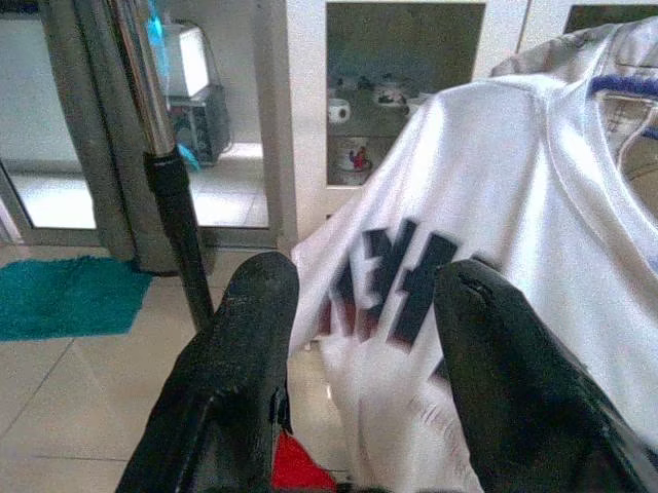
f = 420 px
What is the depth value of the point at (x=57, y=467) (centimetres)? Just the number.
78
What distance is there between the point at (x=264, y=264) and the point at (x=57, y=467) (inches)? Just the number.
37
